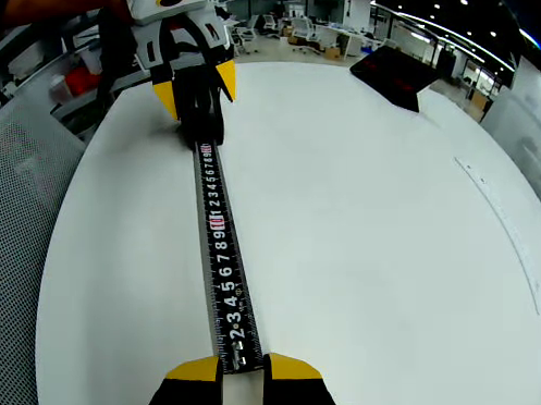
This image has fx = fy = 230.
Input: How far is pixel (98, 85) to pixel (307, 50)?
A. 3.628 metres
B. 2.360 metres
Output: A.
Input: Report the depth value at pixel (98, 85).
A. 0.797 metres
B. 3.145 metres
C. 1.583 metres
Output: A.
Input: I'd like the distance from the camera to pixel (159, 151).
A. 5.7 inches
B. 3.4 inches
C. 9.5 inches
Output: C.
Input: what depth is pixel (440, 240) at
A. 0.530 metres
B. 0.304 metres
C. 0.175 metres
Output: C.
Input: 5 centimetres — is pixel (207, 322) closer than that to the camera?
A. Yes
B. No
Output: B.
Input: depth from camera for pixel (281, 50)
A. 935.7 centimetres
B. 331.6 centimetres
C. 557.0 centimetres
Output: B.
